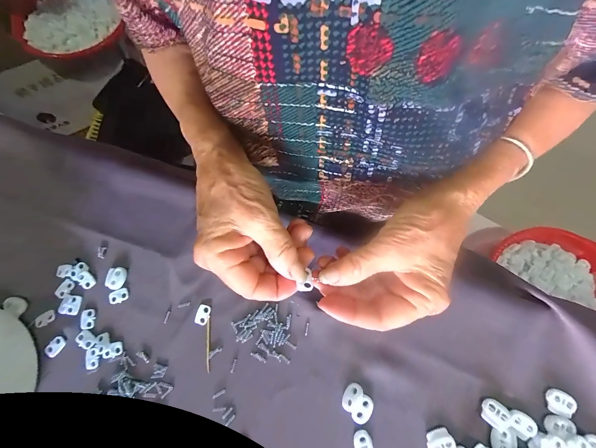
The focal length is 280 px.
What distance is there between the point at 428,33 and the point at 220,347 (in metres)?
0.280

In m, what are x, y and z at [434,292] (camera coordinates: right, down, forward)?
(0.090, 0.045, 0.185)

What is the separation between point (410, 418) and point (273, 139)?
0.869ft

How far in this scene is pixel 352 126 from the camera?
199 mm

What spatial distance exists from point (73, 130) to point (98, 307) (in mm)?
792

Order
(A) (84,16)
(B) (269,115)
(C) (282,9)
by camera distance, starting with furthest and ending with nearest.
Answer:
(A) (84,16)
(B) (269,115)
(C) (282,9)

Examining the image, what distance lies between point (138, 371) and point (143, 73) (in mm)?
672

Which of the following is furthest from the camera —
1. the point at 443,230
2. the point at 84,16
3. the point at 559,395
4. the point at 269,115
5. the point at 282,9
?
the point at 84,16

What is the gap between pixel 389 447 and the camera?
237 millimetres

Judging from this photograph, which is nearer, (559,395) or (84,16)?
(559,395)

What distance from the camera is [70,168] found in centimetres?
33.5

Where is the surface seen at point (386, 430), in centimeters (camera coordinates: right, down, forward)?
(7.6, 17.7, 24.1)

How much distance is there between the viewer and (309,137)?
0.218 m

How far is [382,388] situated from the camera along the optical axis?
251 millimetres

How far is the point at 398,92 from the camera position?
0.166 m

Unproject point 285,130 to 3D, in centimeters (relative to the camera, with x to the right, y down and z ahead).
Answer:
(-1.0, -7.2, 21.7)

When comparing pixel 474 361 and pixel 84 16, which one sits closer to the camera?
pixel 474 361

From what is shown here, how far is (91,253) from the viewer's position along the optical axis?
0.965ft

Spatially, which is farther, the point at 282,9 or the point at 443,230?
the point at 443,230

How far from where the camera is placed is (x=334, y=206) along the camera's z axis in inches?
11.84

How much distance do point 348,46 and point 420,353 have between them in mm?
252

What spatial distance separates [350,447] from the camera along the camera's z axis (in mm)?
239

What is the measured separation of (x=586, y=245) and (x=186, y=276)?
0.684m
